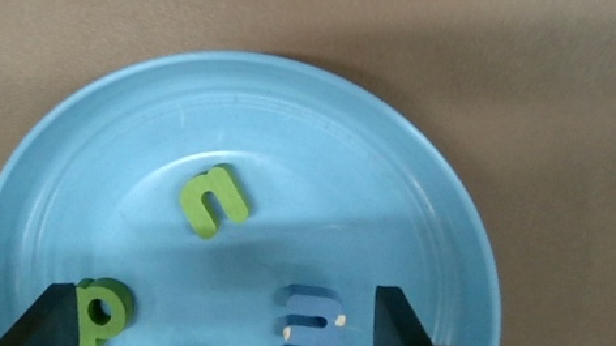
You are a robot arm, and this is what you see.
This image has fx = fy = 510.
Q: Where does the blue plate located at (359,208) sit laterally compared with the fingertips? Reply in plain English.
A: It's 5 centimetres to the right.
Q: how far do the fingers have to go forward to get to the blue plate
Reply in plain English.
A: Approximately 4 centimetres.
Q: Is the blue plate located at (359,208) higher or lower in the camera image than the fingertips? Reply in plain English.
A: In the camera image, the blue plate located at (359,208) appears higher than the fingertips.
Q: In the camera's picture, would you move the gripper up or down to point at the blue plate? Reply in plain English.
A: That's a move up.
